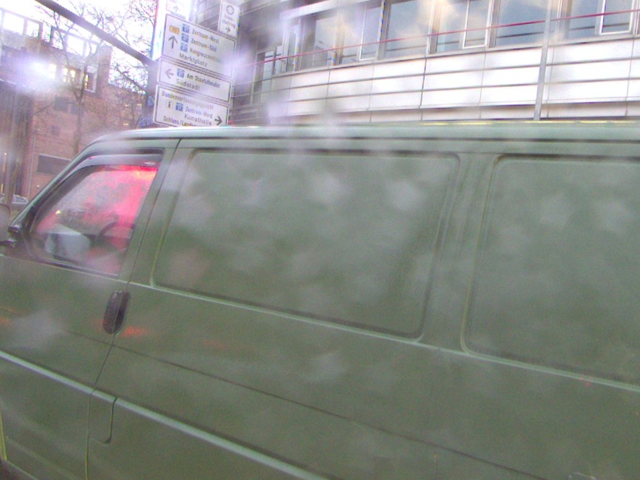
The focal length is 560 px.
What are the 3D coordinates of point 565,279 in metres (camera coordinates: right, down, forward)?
(0.53, 0.08, 1.18)

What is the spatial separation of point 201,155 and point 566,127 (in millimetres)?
1306

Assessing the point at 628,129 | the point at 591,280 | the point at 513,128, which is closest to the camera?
the point at 591,280

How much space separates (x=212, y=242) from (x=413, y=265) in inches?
30.7

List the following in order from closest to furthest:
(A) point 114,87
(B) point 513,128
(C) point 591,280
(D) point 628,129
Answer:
(C) point 591,280
(D) point 628,129
(B) point 513,128
(A) point 114,87

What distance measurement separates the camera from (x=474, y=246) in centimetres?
136

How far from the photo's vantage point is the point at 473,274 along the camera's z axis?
51.2 inches

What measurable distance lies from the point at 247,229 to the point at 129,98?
1521 cm

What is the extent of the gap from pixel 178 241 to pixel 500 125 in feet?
3.98

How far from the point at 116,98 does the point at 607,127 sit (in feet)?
52.5

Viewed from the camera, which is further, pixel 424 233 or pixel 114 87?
pixel 114 87

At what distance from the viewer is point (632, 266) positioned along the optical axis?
44.3 inches

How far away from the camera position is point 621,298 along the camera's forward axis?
47.1 inches

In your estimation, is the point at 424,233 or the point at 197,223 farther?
the point at 197,223

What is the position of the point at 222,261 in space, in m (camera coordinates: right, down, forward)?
(-0.33, 0.07, 2.00)

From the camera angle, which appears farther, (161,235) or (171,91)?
(171,91)

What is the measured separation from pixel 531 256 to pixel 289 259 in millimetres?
675

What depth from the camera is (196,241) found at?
2.07 metres

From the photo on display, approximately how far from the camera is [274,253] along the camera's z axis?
1723 millimetres

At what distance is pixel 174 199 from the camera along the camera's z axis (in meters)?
2.20

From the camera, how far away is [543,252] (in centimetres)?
124

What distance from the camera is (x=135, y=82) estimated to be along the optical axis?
625 inches

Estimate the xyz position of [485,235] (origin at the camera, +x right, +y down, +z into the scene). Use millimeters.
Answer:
(411, -10, 1364)
